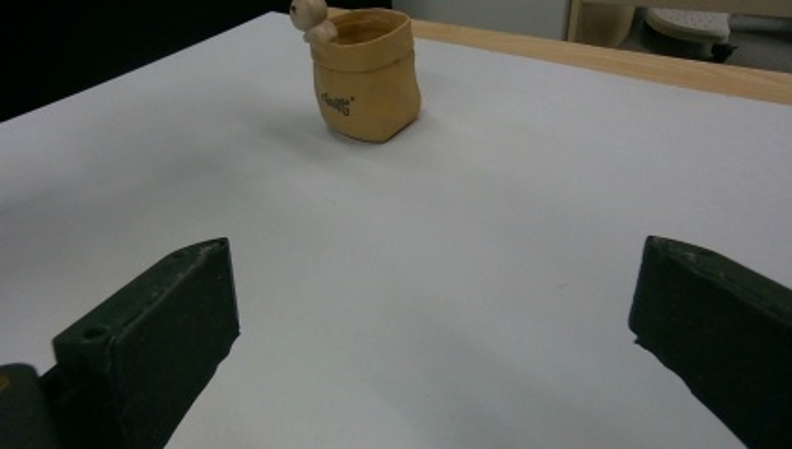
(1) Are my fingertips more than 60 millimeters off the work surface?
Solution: yes
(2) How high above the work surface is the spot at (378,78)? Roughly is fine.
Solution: It's 50 millimeters up.
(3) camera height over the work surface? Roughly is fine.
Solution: The camera is at 167 millimeters.
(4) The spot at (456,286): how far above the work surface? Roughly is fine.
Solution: It's 0 millimeters up.
